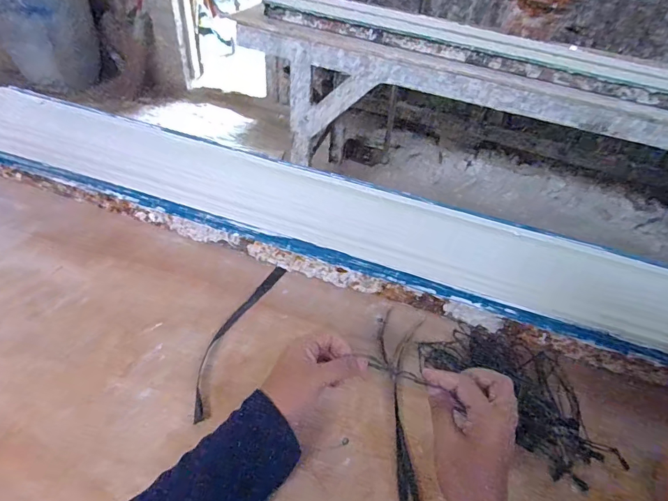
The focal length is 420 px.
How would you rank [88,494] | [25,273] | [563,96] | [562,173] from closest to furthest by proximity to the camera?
[88,494] < [25,273] < [563,96] < [562,173]

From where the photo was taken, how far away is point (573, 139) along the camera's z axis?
2.202 m

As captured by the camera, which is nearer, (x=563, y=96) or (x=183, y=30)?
(x=563, y=96)

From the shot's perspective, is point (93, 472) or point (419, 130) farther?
point (419, 130)

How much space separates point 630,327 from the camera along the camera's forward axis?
513mm

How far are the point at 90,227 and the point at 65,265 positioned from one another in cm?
7.8

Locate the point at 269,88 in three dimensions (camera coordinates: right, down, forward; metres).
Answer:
(-0.395, -0.997, 2.578)

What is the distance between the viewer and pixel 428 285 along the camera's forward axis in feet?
1.705

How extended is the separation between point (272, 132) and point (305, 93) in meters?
1.160

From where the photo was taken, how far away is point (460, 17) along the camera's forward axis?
6.909 feet

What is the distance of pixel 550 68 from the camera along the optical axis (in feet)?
4.118

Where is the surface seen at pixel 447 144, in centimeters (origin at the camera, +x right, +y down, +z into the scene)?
(64.7, -60.1, 238.5)

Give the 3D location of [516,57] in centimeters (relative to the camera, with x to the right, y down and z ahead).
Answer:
(55.7, -58.8, 127.7)

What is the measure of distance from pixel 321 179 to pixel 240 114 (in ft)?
7.012

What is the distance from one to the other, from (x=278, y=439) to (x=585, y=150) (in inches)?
93.58

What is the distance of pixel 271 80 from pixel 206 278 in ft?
7.447

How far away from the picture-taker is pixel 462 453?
342 mm

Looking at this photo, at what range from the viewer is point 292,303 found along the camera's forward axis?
0.554 meters

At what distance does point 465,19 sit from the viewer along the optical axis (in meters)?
2.081

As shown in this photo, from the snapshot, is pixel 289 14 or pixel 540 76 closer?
pixel 540 76

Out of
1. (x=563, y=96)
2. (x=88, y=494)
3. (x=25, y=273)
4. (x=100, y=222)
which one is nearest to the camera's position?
(x=88, y=494)

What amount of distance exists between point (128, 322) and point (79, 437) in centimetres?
13.7

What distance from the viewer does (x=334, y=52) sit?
4.473 ft
